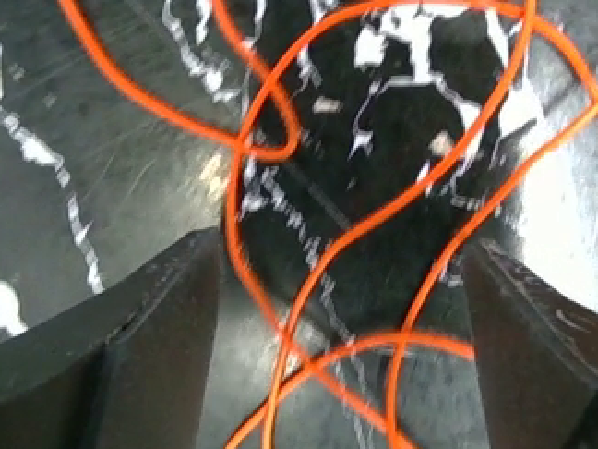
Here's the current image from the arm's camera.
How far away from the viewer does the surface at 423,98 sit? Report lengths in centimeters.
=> About 15.0 centimetres from the camera.
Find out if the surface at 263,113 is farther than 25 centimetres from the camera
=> Nope
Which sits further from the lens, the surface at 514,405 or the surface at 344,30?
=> The surface at 344,30 is the more distant one.
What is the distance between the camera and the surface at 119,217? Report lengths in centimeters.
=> Around 16.7 centimetres.
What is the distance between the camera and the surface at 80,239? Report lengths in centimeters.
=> 17.0 centimetres, roughly.
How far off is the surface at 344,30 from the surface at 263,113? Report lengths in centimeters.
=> Roughly 2.5 centimetres in a straight line.
